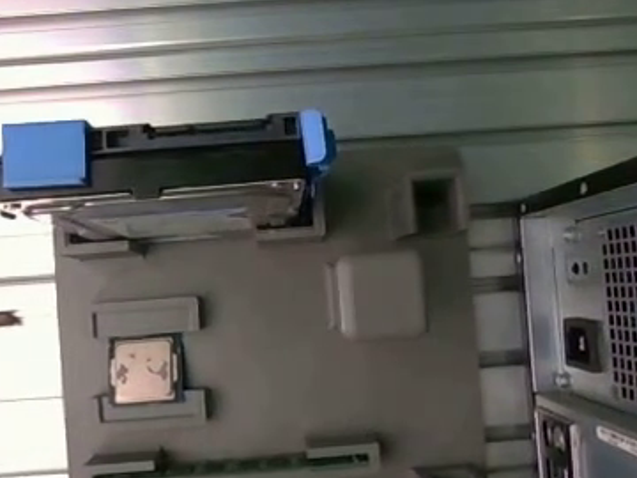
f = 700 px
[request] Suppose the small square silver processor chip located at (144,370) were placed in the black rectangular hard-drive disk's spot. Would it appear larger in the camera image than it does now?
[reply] yes
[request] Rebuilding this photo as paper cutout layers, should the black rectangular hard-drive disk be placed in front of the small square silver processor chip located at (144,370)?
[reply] yes
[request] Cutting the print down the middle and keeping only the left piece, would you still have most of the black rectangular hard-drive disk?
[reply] yes
